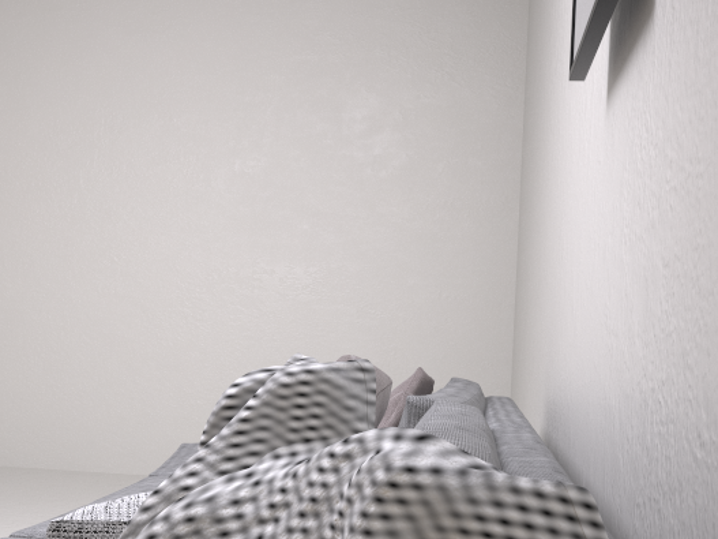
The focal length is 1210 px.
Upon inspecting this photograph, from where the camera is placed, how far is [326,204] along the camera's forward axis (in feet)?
23.6

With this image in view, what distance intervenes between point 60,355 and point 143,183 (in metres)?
1.17

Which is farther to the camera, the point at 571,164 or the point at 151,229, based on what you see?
the point at 151,229

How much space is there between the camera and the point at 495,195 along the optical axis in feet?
23.3

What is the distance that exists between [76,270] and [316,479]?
6.58 m

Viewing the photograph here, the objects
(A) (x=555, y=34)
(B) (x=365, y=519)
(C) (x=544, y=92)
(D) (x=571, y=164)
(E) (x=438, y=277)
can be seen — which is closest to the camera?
(B) (x=365, y=519)

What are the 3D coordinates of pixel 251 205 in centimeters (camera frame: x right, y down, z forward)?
(-65, -38, 723)

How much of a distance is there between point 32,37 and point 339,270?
7.87ft

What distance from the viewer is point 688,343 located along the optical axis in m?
1.26

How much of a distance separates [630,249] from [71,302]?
19.4 feet

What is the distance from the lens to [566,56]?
3494mm

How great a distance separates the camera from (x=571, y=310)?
282 cm

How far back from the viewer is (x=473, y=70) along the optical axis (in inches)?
282

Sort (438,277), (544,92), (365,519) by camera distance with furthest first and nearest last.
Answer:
1. (438,277)
2. (544,92)
3. (365,519)

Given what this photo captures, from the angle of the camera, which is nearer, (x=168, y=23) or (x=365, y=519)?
(x=365, y=519)

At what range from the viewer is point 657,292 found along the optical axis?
149 centimetres

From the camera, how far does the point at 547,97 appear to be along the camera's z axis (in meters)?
4.47

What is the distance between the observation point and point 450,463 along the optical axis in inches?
35.2

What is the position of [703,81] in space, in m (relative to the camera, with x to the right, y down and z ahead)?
(0.35, -0.19, 1.26)

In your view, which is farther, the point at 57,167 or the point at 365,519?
the point at 57,167

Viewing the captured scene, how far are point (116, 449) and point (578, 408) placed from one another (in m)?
5.15

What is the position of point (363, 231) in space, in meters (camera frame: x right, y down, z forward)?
(0.02, -0.22, 7.16)

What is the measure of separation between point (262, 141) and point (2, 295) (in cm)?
187
